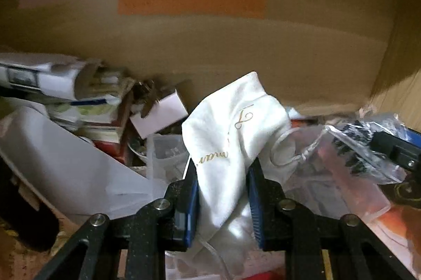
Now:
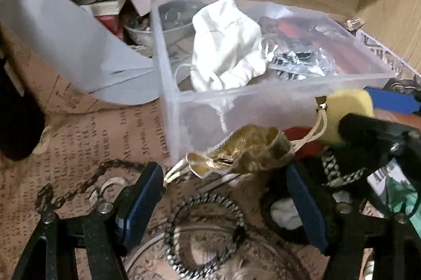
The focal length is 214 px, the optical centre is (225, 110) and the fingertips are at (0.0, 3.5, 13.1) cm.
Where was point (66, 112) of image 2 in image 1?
[78, 223]
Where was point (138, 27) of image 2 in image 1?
[139, 149]
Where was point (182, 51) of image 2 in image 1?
[180, 173]
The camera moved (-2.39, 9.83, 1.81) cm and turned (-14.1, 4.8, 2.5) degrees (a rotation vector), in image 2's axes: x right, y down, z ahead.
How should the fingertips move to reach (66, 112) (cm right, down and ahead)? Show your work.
In image 1: (78, 223)
Lens distortion: too large to triangulate
Depth by eye ≈ 16.9 cm
Right of the camera ≈ -15.7 cm
Down from the camera ≈ 0.2 cm
From the fingertips = (right, down, depth) - fingertips = (-15.7, 0.2, 16.9) - (0.0, 3.5, 13.1) = (-15.7, -3.3, 3.8) cm
Would the fingertips close on that exact spot? no
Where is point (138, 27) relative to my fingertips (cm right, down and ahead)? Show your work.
In image 1: (139, 149)
Lens distortion: too large to triangulate
Depth by eye ≈ 24.4 cm
Right of the camera ≈ -11.2 cm
Down from the camera ≈ -10.7 cm
From the fingertips = (right, down, depth) - fingertips = (-11.2, -10.7, 24.4) - (0.0, 3.5, 13.1) = (-11.2, -14.2, 11.3) cm
Would the fingertips close on that exact spot? no
